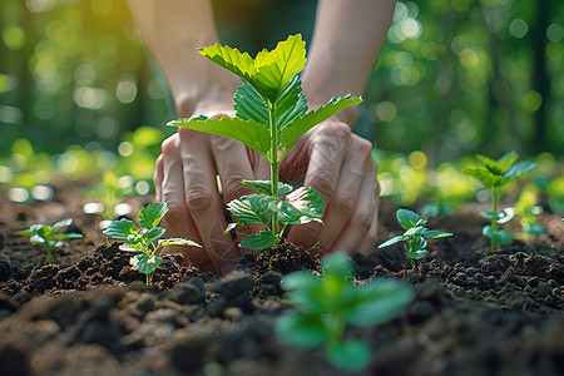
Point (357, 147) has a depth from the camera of 59.1 centimetres.
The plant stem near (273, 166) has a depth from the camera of 45.3 centimetres.
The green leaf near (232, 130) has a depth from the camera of 43.7 centimetres.
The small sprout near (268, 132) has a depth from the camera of 44.5 centimetres.
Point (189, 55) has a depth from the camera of 67.4 centimetres.
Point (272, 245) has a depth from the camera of 46.9 centimetres.
